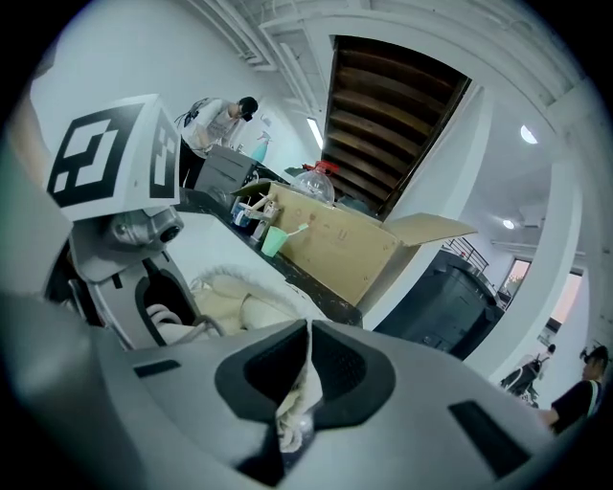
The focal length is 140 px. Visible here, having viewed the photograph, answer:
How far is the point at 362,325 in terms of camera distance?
436 mm

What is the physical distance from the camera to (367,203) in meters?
2.285

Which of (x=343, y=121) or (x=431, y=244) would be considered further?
(x=343, y=121)

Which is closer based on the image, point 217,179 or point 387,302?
point 387,302

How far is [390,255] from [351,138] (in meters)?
1.930

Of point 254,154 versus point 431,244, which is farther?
point 254,154

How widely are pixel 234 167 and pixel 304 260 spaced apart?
0.738m

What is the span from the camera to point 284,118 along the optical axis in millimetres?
2310

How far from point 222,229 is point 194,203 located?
20.5 centimetres

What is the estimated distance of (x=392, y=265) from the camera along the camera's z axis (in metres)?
0.771

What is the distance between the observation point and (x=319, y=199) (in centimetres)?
68.0

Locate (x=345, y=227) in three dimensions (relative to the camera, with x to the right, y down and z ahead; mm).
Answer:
(118, -70, 459)

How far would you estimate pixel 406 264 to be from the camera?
2.061 ft

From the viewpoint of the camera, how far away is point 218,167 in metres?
0.816

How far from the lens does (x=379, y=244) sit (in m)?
0.426

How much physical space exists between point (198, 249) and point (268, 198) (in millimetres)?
307

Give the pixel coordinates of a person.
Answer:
[216,123]

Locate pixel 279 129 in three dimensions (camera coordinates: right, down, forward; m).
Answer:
(-0.606, -2.431, 2.424)
